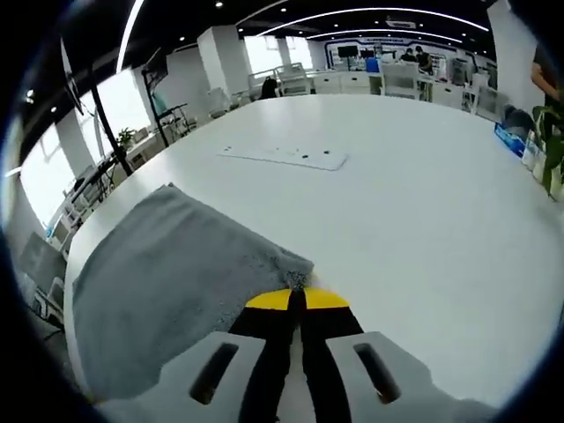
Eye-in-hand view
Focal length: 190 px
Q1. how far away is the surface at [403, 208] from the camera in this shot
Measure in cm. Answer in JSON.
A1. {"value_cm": 16.5}

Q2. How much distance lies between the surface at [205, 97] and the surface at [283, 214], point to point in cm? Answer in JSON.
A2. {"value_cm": 520.6}

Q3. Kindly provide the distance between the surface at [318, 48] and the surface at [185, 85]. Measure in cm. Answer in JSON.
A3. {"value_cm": 485.1}

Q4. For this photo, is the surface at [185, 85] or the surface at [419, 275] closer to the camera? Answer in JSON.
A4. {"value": "surface at [419, 275]"}

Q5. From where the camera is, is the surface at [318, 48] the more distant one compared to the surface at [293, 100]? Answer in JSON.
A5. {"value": true}

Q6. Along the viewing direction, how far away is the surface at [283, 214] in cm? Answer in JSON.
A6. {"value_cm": 19.4}

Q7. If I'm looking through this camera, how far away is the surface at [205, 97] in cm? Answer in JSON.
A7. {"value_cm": 392.3}

